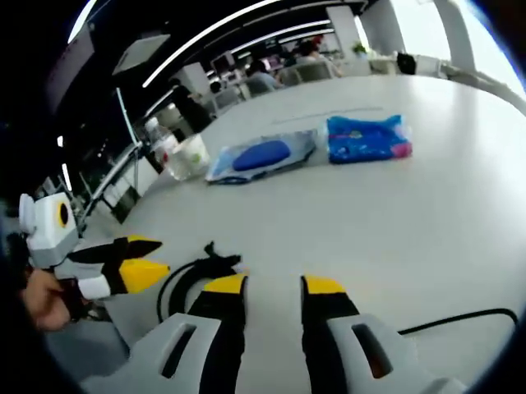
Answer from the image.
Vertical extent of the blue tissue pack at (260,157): 19mm
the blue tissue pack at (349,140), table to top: 39mm
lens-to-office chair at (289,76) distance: 1768mm
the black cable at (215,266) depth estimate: 172mm
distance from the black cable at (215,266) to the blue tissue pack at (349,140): 244mm
